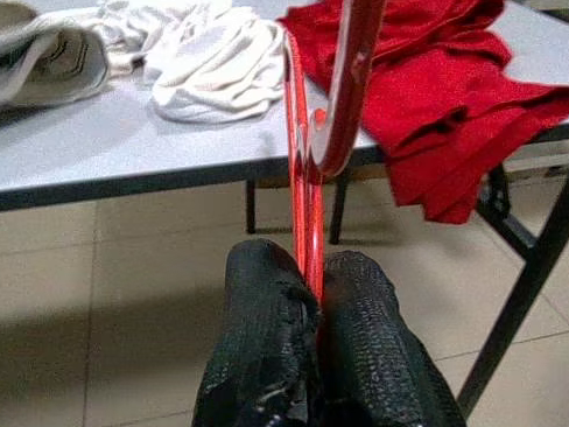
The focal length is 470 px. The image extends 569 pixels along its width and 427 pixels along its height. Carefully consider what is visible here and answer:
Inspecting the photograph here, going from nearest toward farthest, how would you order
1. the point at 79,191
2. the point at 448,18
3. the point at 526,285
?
the point at 79,191, the point at 448,18, the point at 526,285

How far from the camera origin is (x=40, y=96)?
342mm

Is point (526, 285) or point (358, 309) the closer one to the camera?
point (358, 309)

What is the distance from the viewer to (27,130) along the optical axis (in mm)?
329

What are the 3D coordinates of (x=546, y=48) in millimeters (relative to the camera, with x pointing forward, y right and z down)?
(511, 273, -172)

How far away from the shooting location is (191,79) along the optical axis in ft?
1.233

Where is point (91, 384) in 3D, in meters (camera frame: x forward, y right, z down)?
(0.967, -0.403, 0.356)

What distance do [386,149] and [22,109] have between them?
26.5cm

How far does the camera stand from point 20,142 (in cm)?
31.6

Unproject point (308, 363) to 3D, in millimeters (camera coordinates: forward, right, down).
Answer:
(60, 3, 19)

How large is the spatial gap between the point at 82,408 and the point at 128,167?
0.809 meters

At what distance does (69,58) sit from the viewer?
0.356m

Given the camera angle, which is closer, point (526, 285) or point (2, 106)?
point (2, 106)

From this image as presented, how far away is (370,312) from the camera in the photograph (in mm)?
68

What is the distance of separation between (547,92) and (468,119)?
80 mm

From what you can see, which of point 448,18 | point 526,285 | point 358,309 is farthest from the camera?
point 526,285

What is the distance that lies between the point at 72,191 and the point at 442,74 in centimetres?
30.1

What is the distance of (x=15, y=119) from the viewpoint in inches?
13.31

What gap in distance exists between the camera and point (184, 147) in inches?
12.73

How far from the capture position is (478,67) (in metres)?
0.420

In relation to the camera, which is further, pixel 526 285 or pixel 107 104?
pixel 526 285

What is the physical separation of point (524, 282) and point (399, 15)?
0.406 metres

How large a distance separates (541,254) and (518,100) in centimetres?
32.8
